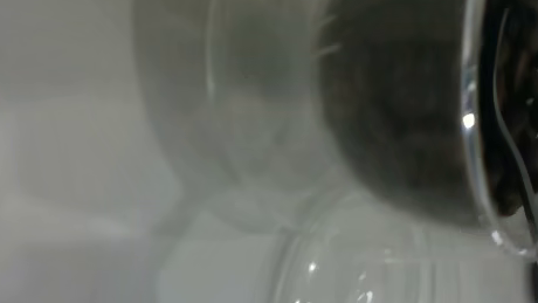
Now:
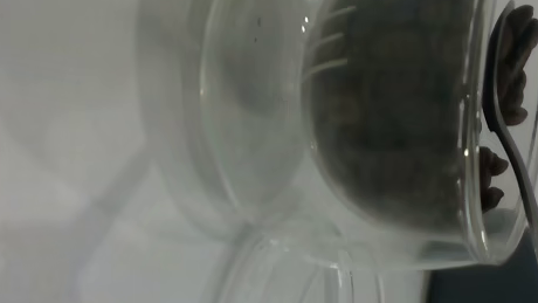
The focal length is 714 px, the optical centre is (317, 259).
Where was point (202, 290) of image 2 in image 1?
[256, 277]
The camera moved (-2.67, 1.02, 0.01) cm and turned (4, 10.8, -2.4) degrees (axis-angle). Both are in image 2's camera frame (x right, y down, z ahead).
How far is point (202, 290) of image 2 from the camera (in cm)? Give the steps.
Match in image 1: (256, 277)
Lens distortion: small
Corrected for the turn = (256, 277) rotated by (-4, -10.8, 2.4) degrees = (114, 323)
Shift in x = 114 - 202 = -88 px
Pixels from centre = 114 - 317 = -203 px
Depth = (focal length * move right - pixels from centre * move ahead) / shift = (714 * (-2.67) - (-203) * 0.01) / (-88) = (-1906.38 - (-2.03)) / (-88) = -1904.35 / (-88) = 21.6 cm
